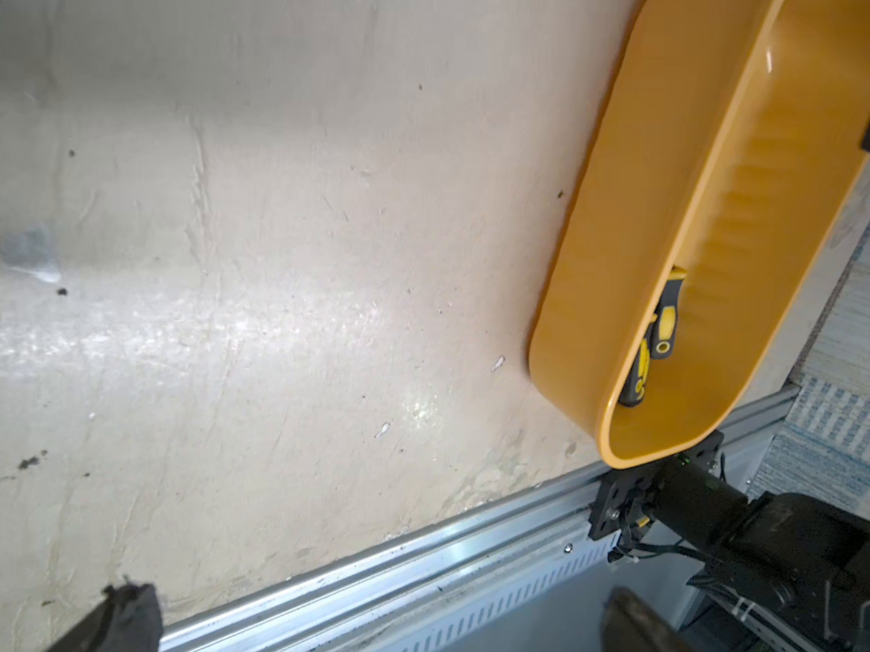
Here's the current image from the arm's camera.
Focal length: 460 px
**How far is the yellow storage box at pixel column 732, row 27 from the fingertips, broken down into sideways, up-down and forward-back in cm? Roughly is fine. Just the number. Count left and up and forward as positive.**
[-13, +11, +14]

